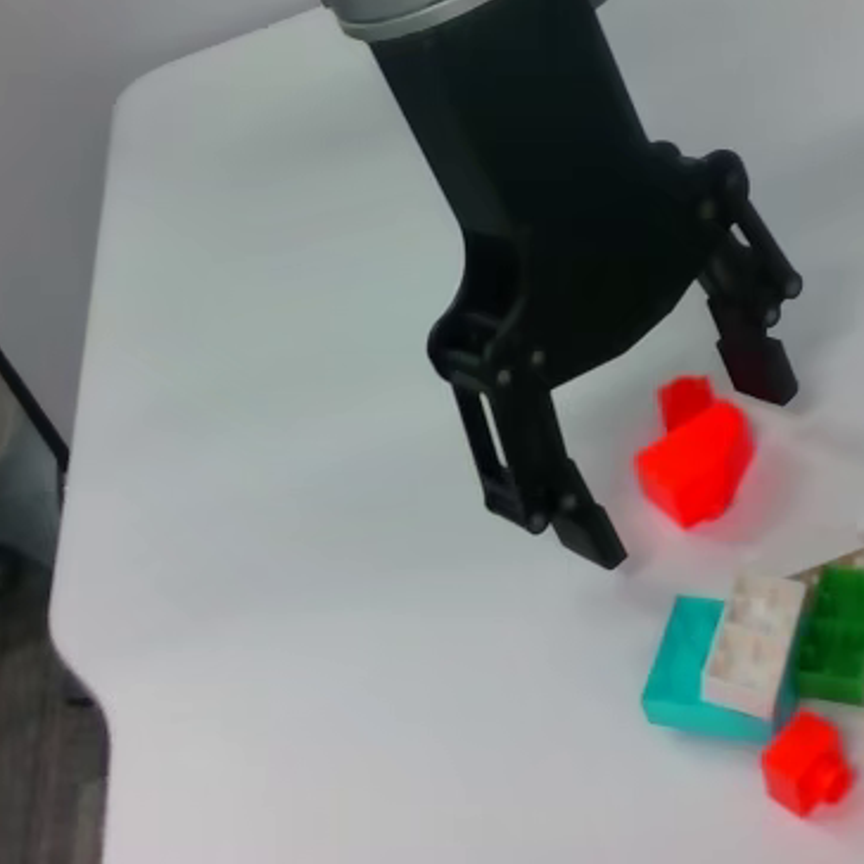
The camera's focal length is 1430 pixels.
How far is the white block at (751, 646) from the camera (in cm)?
33.9
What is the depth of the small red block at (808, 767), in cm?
30.9
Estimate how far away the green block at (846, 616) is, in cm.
34.1
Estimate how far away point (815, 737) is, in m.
0.306
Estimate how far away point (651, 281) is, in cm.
33.9
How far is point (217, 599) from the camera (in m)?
0.423
